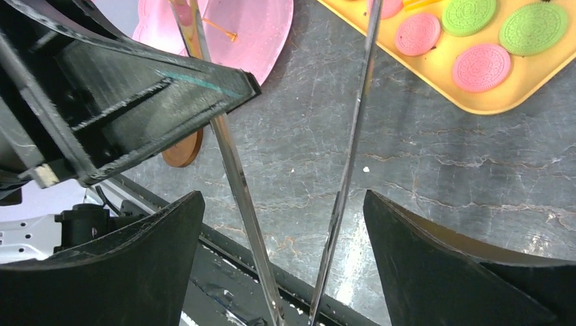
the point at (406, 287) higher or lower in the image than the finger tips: lower
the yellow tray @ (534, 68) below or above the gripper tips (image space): above
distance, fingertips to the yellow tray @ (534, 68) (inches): 9.9
